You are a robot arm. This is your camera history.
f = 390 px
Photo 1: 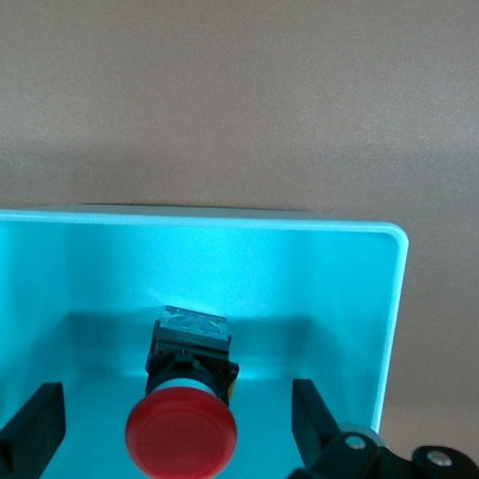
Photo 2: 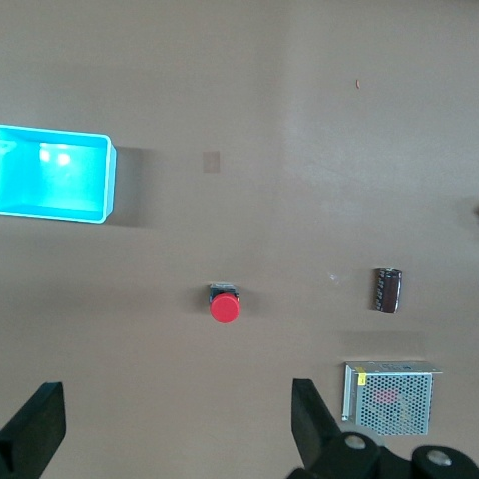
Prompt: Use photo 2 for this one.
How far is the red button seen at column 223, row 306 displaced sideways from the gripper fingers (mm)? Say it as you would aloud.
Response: Right thirty-four millimetres.

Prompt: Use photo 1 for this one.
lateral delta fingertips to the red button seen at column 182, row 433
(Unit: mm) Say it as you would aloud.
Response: Right three millimetres.

